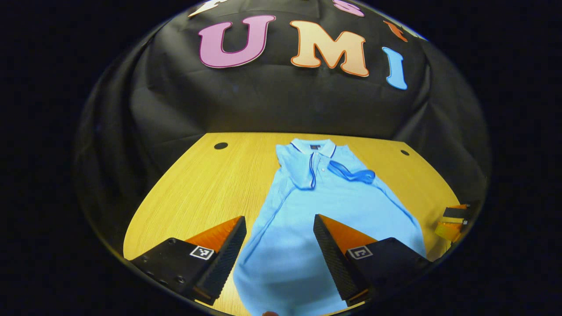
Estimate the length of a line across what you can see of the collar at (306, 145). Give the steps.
Physical size ≈ 16.7 cm
Edge pixels: (290, 143), (335, 149)
Size in the image = √((335 - 290)² + (149 - 143)²) = 45 px
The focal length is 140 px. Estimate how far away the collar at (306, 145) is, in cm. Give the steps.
Distance = focal length · physical size / size in the image = 140 · 16.7 / 45 = 52.0 cm
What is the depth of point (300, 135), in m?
0.59
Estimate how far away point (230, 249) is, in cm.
8.2
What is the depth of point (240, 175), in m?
0.34
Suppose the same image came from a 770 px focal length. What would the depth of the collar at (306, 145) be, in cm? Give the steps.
Distance = focal length · physical size / size in the image = 770 · 16.7 / 45 = 285.8 cm
